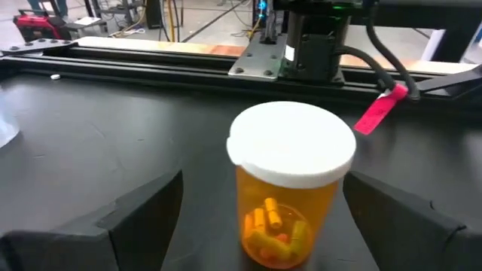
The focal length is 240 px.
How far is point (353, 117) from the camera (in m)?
0.223
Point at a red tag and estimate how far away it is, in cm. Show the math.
Position in the image: (384, 104)
Opposite edges: (373, 102), (386, 114)
Apparent size = √((386 − 373)² + (114 − 102)²) = 18 px
True size ≈ 1.4 cm
Distance = focal length × true size ÷ apparent size = 240 × 1.4 ÷ 18 = 18.7 cm
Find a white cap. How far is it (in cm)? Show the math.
Position in the image: (291, 142)
Opposite edges: (230, 132), (352, 157)
Apparent size = √((352 − 230)² + (157 − 132)²) = 125 px
True size ≈ 4.3 cm
Distance = focal length × true size ÷ apparent size = 240 × 4.3 ÷ 125 = 8.3 cm
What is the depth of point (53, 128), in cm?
20.3
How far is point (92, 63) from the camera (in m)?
0.287
